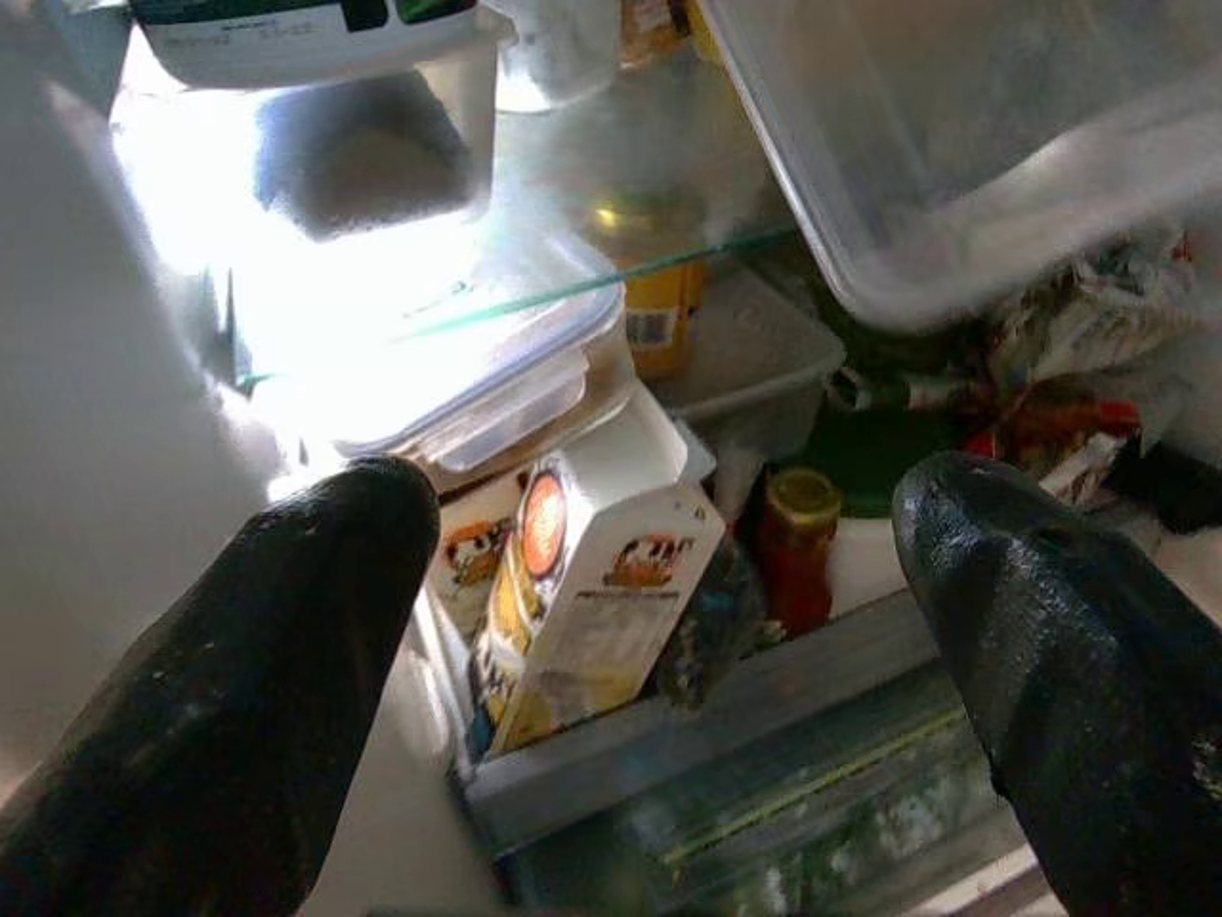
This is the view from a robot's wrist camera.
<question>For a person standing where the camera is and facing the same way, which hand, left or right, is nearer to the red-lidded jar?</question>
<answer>Right.</answer>
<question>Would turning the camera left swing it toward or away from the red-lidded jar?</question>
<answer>Away from.</answer>
